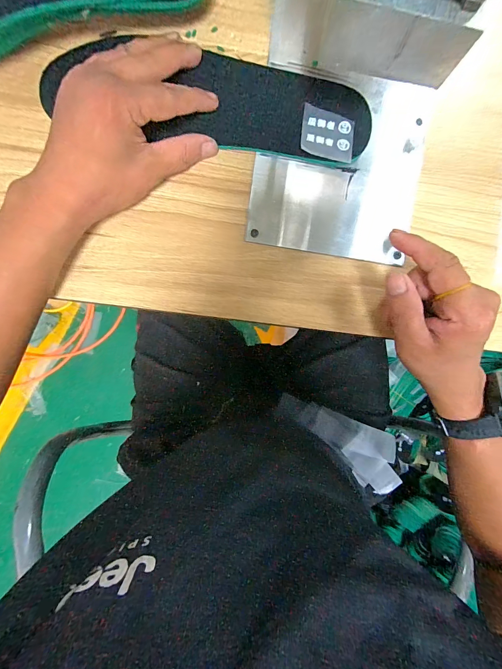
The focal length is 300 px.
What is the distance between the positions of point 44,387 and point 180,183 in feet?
3.577

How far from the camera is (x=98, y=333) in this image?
1.049 meters

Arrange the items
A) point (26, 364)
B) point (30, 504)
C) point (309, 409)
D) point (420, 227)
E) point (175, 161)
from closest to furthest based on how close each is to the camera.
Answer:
point (175, 161)
point (420, 227)
point (30, 504)
point (309, 409)
point (26, 364)

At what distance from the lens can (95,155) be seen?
206 millimetres

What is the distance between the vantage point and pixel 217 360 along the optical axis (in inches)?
19.07

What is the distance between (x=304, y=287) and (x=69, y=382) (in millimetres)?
1084

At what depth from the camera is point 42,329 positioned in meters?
1.018

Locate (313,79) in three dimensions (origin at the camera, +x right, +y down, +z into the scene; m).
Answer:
(0.053, -0.211, 0.259)

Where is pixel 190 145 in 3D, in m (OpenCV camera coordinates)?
(-0.045, -0.142, 0.239)

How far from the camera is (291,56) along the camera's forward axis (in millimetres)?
258

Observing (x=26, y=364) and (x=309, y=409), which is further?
(x=26, y=364)

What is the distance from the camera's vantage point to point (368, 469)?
45.0 centimetres

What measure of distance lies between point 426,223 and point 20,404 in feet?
4.201

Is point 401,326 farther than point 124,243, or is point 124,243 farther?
point 124,243

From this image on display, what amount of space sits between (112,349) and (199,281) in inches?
35.87

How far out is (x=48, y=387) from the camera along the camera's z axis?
1.073m

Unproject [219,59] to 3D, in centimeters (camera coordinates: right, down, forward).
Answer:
(-2.4, -21.9, 25.5)

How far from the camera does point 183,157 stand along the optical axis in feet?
0.790

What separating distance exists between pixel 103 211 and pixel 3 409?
1157 millimetres

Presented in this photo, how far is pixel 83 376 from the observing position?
42.24 inches

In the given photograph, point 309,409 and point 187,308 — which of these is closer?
point 187,308

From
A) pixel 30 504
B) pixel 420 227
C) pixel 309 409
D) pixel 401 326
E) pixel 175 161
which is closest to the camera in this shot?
pixel 401 326

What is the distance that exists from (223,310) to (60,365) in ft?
3.381
